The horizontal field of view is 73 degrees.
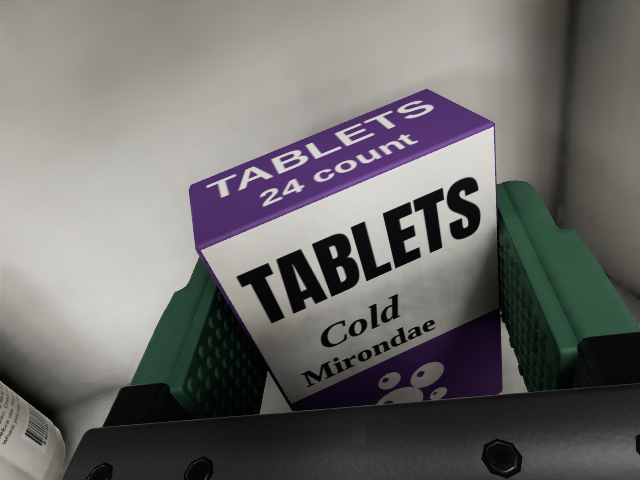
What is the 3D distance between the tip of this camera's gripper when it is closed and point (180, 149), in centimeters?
7.5

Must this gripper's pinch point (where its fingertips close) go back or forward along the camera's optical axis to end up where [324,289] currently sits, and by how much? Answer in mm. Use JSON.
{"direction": "back", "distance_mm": 35}

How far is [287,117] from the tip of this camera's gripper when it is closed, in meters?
0.06

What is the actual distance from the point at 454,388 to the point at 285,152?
90 mm

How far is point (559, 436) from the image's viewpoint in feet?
0.18

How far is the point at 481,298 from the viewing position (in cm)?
11.4

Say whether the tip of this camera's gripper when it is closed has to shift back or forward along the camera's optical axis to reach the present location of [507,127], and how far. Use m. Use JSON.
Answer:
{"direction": "forward", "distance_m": 0.040}

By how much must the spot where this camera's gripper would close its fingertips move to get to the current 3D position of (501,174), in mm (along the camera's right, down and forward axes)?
(63, -34, 52)

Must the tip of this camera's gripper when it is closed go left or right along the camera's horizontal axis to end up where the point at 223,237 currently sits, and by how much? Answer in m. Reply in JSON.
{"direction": "left", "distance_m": 0.033}

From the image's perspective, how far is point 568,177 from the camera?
0.18 metres

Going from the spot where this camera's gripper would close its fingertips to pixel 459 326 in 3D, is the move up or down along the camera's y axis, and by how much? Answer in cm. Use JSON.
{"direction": "down", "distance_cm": 1.8}

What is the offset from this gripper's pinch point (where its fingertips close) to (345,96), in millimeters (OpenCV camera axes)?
(-6, -56, 19)

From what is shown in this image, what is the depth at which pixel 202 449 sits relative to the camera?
0.07m

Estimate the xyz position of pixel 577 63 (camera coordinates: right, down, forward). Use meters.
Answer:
(0.093, -0.064, 0.155)

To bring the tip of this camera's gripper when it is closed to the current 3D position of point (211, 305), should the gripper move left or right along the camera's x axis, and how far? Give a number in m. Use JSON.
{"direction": "left", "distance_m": 0.041}

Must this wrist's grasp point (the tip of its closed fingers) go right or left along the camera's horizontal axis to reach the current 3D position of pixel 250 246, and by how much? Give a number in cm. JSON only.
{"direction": "left", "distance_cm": 2.8}

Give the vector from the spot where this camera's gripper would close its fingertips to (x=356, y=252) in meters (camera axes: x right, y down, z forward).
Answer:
(-0.007, -0.003, -0.038)

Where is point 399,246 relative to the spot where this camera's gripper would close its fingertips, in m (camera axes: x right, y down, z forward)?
(0.003, -0.004, -0.035)

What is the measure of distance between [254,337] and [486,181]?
0.202 ft

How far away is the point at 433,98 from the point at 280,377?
0.08m
